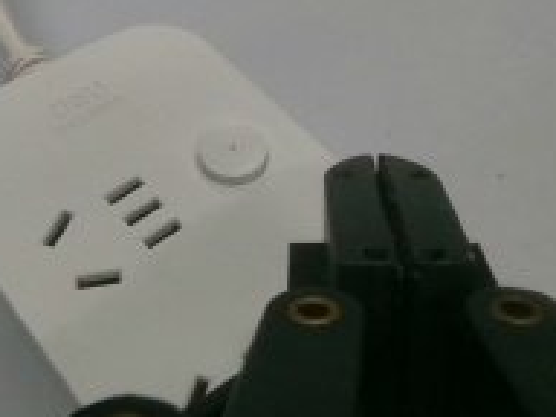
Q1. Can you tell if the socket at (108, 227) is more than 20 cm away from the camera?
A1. no

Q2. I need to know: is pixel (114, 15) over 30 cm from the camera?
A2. no

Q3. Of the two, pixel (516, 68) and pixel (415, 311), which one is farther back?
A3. pixel (516, 68)

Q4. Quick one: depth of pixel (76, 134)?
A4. 13.1 cm

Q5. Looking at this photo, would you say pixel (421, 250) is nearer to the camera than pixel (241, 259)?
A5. yes

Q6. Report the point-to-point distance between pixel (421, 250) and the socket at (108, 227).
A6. 6.4 cm

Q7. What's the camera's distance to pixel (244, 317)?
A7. 11.4 cm

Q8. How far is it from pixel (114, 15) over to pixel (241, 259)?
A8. 11.1 cm

